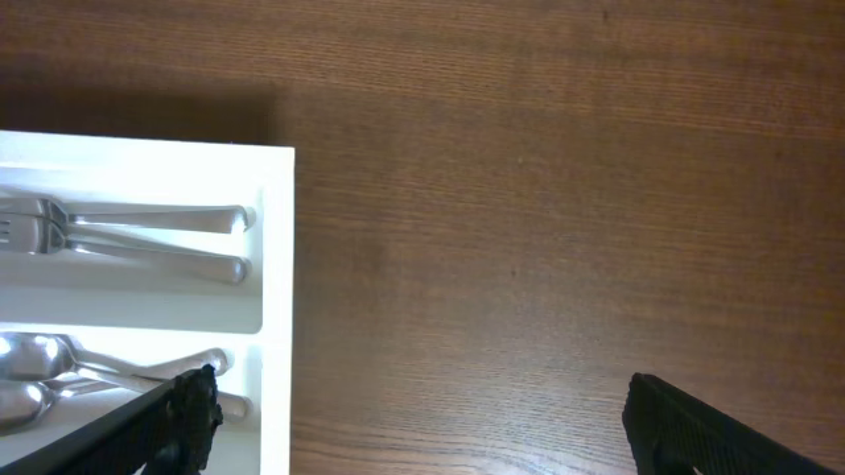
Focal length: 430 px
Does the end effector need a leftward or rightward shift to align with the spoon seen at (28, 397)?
Left
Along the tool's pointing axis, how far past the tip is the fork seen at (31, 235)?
19.6 cm
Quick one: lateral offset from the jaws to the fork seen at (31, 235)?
27.2 cm left
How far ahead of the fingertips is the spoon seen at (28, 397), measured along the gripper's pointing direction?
15.4 cm
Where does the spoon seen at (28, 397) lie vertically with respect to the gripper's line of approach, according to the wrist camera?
16.0 cm down
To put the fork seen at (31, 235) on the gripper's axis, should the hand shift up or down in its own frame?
Down
